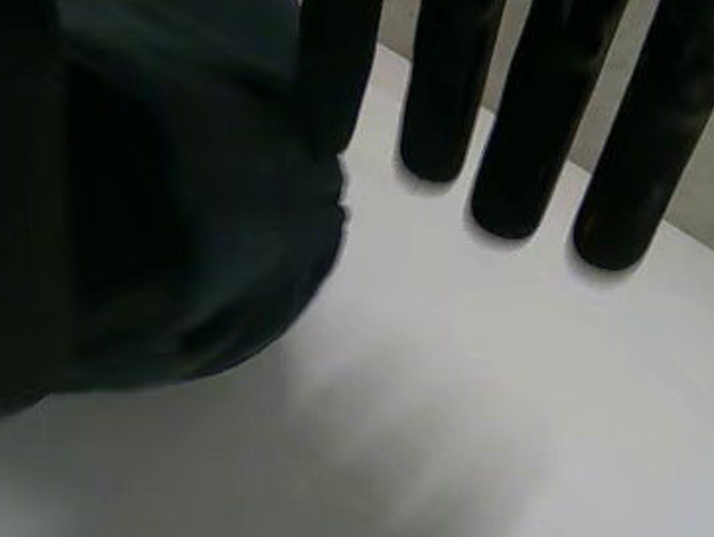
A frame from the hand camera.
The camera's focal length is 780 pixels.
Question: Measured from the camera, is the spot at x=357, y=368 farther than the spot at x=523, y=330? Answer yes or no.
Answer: No.

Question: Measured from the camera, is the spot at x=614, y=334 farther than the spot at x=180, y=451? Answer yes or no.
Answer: Yes.

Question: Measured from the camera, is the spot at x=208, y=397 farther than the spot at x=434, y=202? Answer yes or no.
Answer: No.

